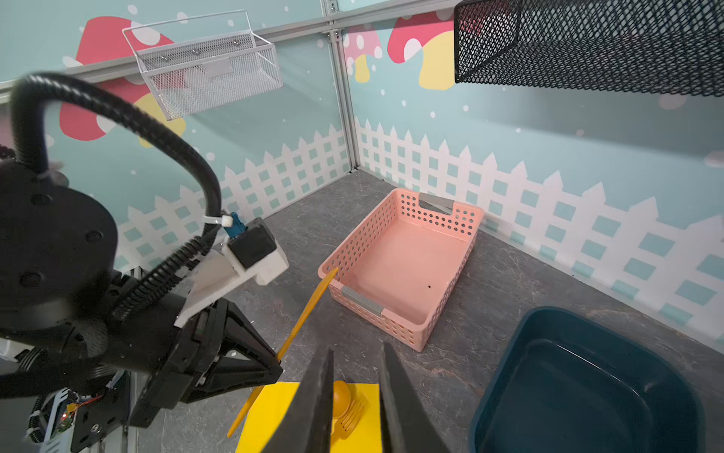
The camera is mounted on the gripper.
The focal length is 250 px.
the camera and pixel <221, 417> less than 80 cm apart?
yes
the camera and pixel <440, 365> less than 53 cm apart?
yes
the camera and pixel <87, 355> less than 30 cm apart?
yes
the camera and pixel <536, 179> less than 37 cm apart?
no
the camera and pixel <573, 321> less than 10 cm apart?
no
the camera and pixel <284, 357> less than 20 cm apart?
no
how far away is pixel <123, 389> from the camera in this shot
42.7 cm
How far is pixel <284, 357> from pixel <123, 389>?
27.4 cm
